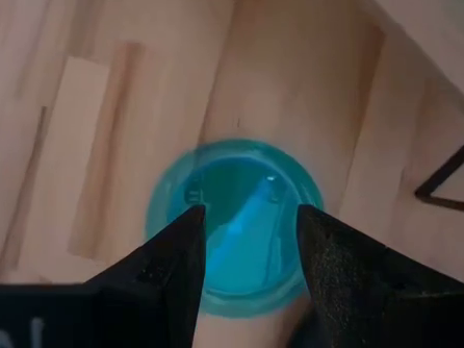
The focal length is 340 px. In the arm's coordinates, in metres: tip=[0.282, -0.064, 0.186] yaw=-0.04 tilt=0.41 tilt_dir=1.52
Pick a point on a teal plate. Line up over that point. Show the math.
Teal plate: pixel (237, 176)
Spot straight below the gripper: (237, 197)
Offset right in the image ≈ 0.001 m
Offset up in the image ≈ 0.019 m
Image right, in the arm's axes = (cos(yaw), sin(yaw)) = (cos(-0.04), sin(-0.04)) = (0.999, -0.040)
Image up, in the arm's axes = (-sin(yaw), cos(yaw)) = (0.040, 0.999)
Move = offset right × image right + offset up × image up = 0.001 × (0.999, -0.040) + 0.019 × (0.040, 0.999) = (0.002, 0.019) m
Target = tip + move = (0.282, -0.064) + (0.002, 0.019) = (0.284, -0.045) m
Length of the move = √(0.002² + 0.019²) = 0.019 m
Lined up to begin with (within 0.02 m)? 0.019 < 0.02, so yes
